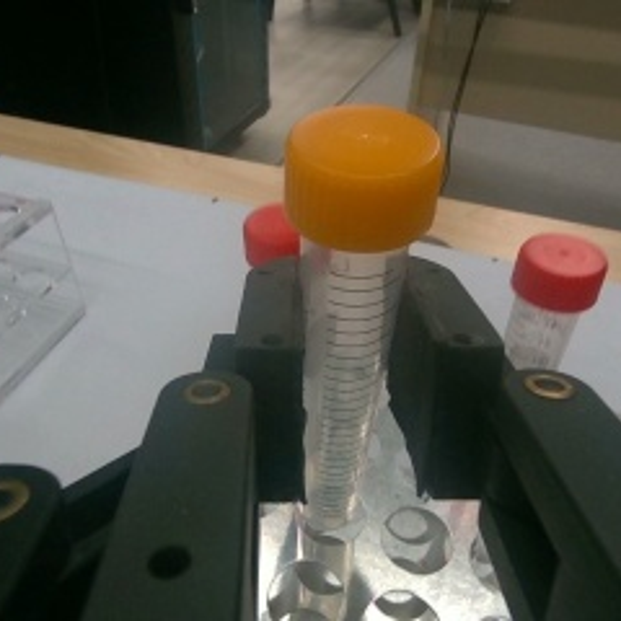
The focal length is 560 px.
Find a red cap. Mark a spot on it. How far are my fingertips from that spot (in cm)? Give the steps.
Where the fingertips would meet: pixel (349, 343), depth ≈ 11.2 cm
Red cap: pixel (557, 275), depth ≈ 13.3 cm
Forward = object depth - fingertip depth = 13.3 - 11.2 = 2.1 cm
Right of the fingertips ≈ 5.1 cm
Down from the fingertips ≈ -1.5 cm
Total distance = sqrt(forward^2 + right^2 + down^2) = sqrt(2.1^2 + 5.1^2 + (-1.5)^2) = 5.7 cm
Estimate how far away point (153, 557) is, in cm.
4.9
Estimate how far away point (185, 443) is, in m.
0.062
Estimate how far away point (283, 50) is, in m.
2.873
